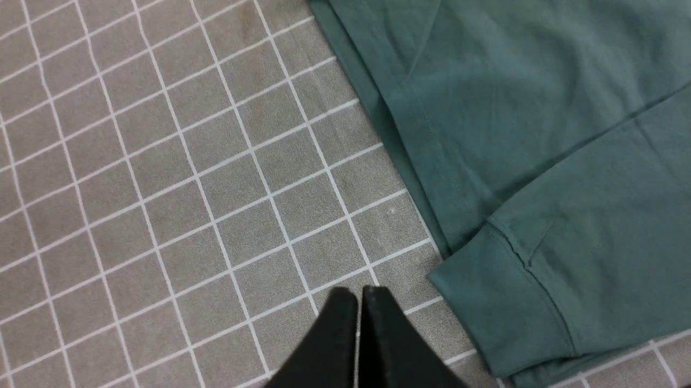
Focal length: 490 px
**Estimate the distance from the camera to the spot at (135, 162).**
Approx. 387mm.

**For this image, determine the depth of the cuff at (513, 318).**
Approx. 318mm.

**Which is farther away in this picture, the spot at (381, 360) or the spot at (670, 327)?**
The spot at (670, 327).

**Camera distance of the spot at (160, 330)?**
Approx. 360mm.

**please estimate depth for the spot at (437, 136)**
Approx. 350mm.

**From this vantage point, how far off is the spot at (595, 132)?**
Approx. 337mm.

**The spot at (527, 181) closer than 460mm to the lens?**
Yes.

